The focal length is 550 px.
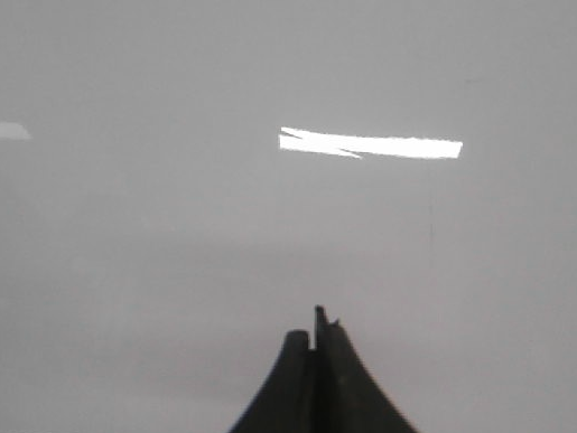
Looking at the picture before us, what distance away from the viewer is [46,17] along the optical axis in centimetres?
35.4

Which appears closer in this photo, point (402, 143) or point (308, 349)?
point (308, 349)

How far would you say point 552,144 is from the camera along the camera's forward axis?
33.2 centimetres

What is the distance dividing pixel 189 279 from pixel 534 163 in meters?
0.225

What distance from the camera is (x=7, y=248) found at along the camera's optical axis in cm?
36.1

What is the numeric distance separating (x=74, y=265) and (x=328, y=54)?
20.9 cm

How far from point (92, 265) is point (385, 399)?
0.307 m

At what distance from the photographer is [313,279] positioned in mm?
346

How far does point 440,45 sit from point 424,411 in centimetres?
22.8

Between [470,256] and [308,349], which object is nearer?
[308,349]

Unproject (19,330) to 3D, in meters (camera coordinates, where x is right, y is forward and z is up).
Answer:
(-0.174, 0.366, -0.074)

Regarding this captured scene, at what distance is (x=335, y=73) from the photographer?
1.124 feet

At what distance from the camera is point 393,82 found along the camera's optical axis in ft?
1.113

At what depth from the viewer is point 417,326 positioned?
342mm

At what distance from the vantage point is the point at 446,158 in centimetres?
33.7

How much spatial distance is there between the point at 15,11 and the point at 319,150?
0.209 m

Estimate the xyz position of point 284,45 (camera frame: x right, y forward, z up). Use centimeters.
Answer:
(-0.3, 34.5, 10.6)

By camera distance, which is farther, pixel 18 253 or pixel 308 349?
pixel 18 253

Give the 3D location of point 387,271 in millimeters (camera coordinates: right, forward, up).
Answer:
(62, 342, -34)

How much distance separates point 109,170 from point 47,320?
0.346ft

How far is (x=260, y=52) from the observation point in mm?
346
